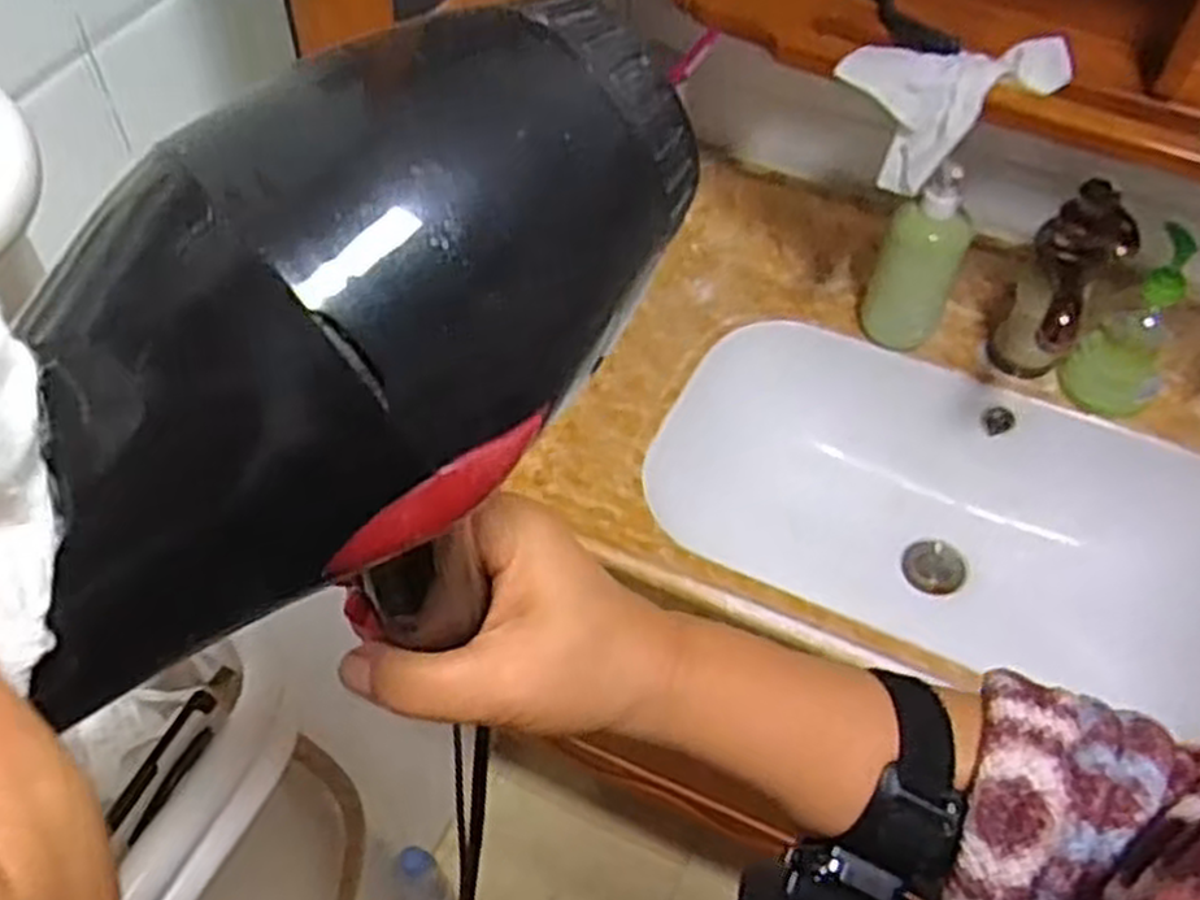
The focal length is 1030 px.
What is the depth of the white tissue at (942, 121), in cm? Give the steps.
Edges: (832, 72), (1074, 72)
Real size ≈ 18.9 cm
Size in the image = 1074 − 832 = 242 px
Depth = focal length × real size / size in the image = 1030 × 18.9 / 242 = 80.4 cm
